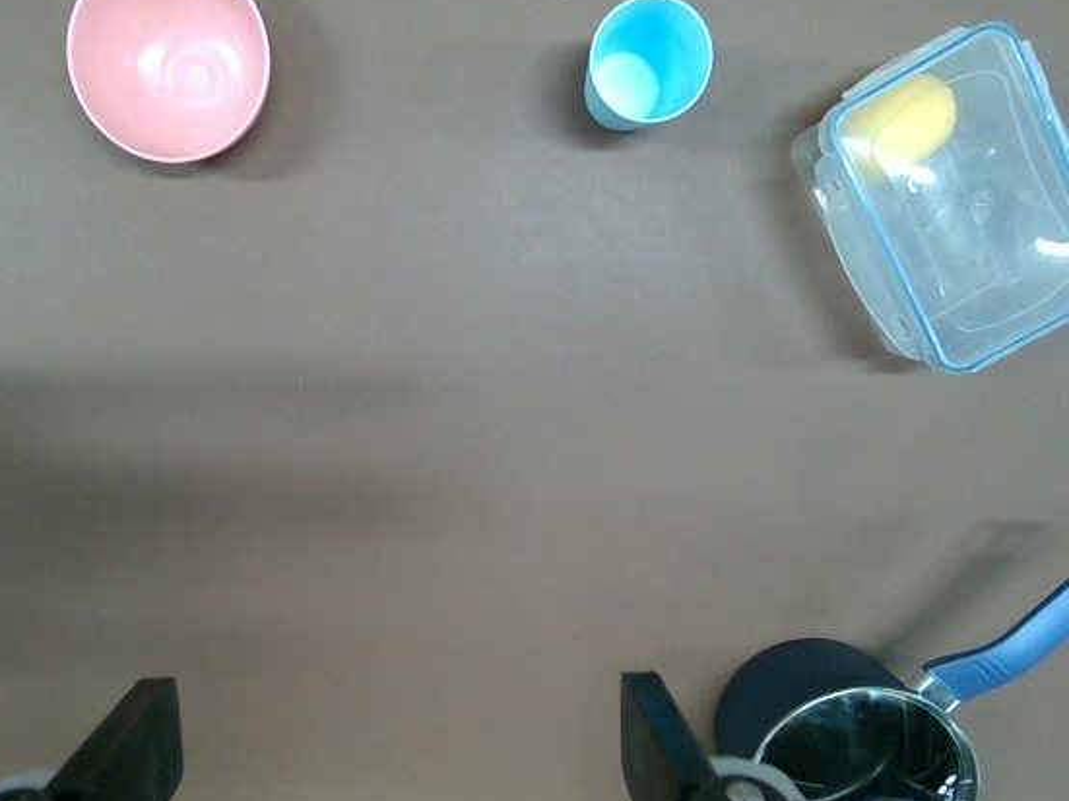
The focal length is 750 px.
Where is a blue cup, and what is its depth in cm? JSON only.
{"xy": [652, 57], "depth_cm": 52.7}
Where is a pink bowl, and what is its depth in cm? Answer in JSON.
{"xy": [169, 53], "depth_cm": 52.7}
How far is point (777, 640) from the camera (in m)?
0.615
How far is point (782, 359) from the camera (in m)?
0.574
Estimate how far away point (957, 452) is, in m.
0.586
